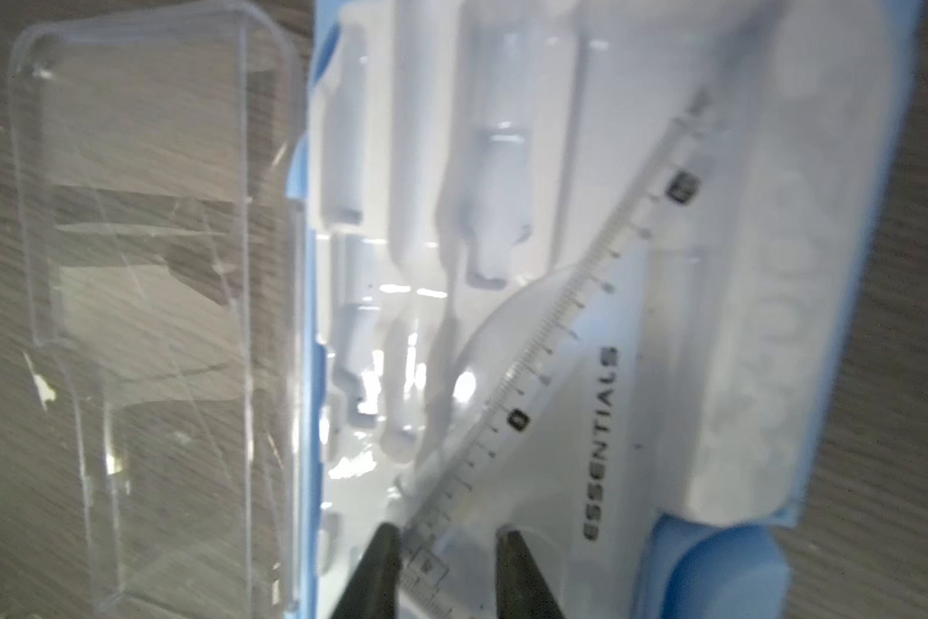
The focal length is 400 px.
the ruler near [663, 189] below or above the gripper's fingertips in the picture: Above
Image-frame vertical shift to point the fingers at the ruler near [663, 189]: Up
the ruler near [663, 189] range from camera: 6.6 cm
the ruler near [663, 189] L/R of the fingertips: Right
